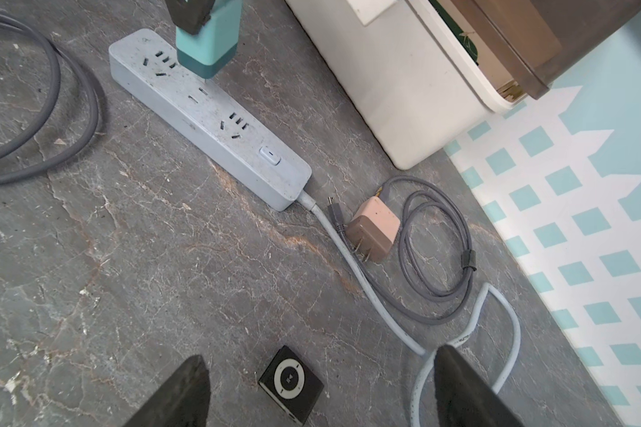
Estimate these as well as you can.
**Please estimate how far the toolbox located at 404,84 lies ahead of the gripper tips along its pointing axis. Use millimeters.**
272 millimeters.

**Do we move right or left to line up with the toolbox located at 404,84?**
Right.

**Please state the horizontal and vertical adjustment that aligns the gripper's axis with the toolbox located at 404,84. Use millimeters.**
90 millimeters to the right, 53 millimeters up.

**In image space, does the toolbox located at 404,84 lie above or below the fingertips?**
Above.

